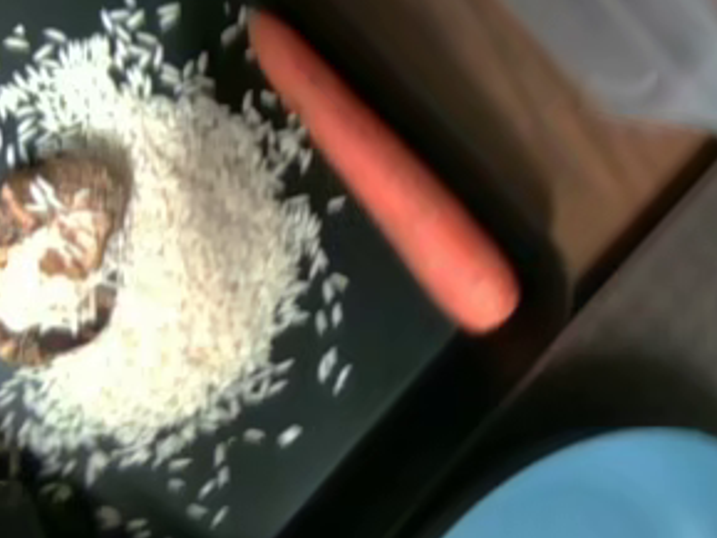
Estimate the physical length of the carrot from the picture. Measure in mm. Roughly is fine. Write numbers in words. One hundred thirty-four millimetres.
